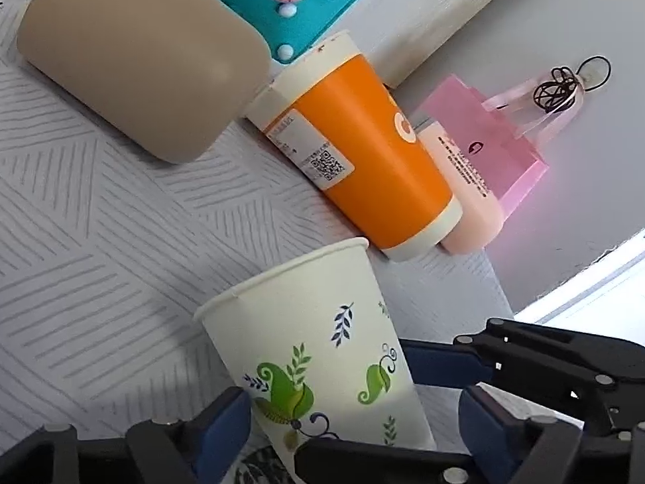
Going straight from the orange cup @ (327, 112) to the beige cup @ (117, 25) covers 5 in.
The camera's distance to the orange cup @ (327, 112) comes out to 10 in.
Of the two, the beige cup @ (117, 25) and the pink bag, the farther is the pink bag.
